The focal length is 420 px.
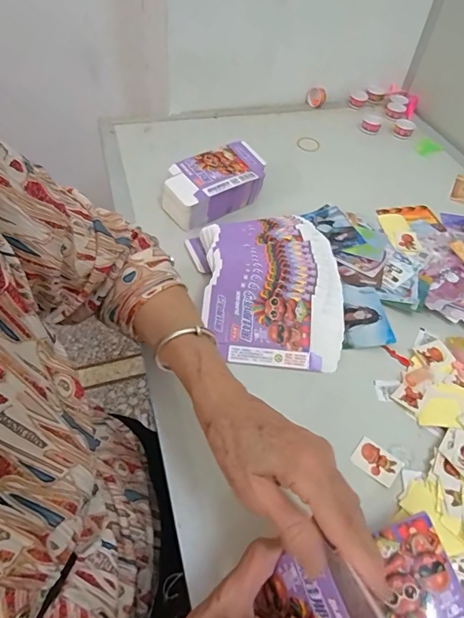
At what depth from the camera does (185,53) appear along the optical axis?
0.81m

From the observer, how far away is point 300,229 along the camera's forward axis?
20.70 inches

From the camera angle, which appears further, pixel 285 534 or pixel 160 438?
pixel 160 438

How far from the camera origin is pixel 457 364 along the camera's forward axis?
46.6 centimetres

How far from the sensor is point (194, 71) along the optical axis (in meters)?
0.83

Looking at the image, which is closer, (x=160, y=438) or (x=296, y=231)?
(x=160, y=438)

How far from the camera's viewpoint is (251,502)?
0.27m

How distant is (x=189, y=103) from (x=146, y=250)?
61.6cm

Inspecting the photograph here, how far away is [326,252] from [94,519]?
0.38 m

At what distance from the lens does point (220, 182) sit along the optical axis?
1.843 ft

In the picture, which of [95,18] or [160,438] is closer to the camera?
[160,438]

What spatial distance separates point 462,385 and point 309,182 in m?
0.37

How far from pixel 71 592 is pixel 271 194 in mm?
527

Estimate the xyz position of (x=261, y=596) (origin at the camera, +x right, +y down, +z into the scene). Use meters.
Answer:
(0.020, 0.198, 0.303)

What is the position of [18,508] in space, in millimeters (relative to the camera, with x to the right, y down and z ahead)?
(-123, 114, 249)

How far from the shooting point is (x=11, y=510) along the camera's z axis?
0.24 meters

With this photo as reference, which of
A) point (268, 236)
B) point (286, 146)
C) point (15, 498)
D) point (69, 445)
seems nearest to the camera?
point (15, 498)

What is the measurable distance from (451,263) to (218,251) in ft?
1.01

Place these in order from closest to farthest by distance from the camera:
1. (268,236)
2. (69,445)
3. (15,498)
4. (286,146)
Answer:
(15,498)
(69,445)
(268,236)
(286,146)

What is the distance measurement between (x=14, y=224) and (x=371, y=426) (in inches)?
14.12

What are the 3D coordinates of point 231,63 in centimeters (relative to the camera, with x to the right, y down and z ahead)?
(-0.2, -48.8, 80.6)

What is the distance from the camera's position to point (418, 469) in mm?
398

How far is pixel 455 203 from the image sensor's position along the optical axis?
0.67 m
